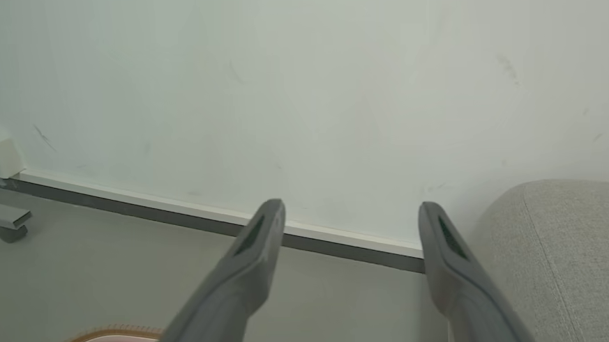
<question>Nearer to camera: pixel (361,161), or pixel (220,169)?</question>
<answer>pixel (361,161)</answer>
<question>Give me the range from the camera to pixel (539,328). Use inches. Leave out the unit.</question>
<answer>9.4</answer>
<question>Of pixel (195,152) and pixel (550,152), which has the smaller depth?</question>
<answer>pixel (550,152)</answer>
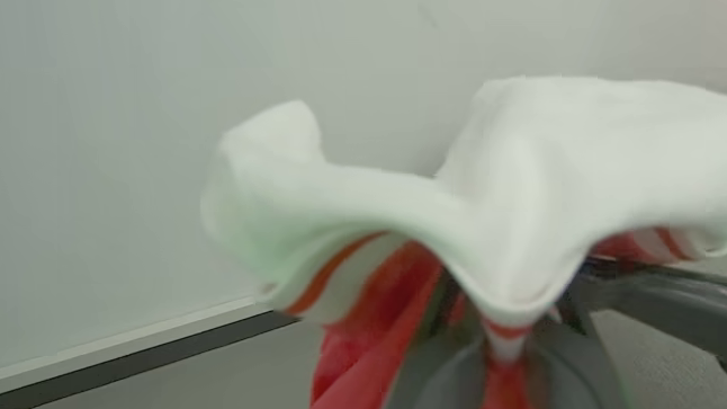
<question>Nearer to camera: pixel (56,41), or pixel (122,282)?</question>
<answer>pixel (56,41)</answer>
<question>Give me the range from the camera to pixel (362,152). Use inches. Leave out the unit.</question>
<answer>28.0</answer>
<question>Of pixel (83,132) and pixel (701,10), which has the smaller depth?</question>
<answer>pixel (83,132)</answer>
